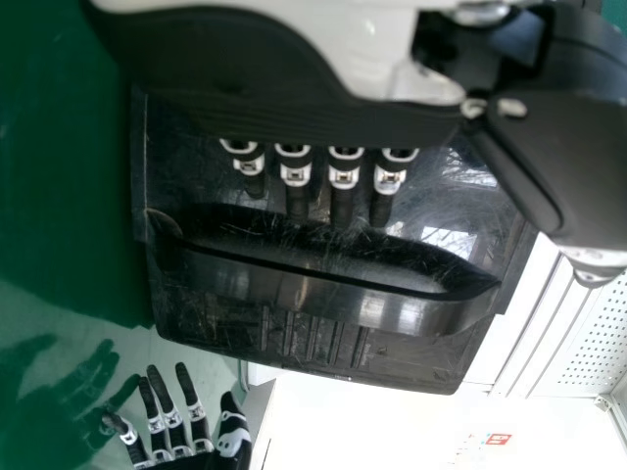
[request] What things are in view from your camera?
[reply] I can see black and white robotic hands, a scratched glossy black plastic object, a dark green surface, a bright white surface and a white perforated panel.
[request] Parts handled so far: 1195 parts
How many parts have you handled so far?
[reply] I have handled 1195 parts so far.
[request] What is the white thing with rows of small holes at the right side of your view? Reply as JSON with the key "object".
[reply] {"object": "perforated panel"}
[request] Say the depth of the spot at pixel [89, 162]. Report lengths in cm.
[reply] 19.3
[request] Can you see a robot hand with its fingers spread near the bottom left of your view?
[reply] Yes, at the bottom left.
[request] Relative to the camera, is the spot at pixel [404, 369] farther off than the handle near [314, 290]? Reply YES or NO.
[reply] YES.
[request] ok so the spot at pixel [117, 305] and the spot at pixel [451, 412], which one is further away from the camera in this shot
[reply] spot at pixel [451, 412]
